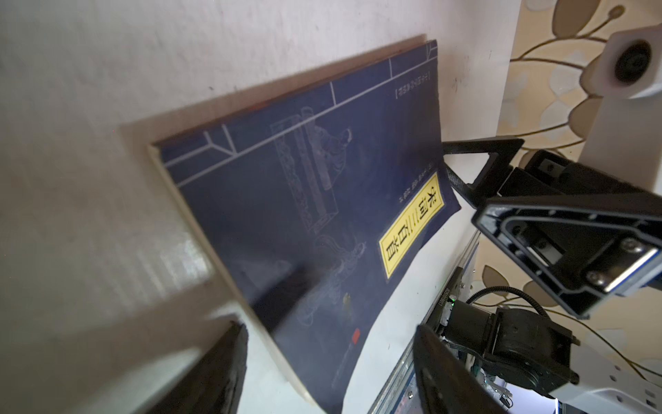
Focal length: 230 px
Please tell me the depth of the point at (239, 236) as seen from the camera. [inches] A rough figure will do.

Around 3 in

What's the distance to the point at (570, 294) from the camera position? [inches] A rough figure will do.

Around 6 in

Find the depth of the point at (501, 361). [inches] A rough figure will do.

Around 12 in

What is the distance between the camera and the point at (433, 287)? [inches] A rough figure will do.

Around 13 in

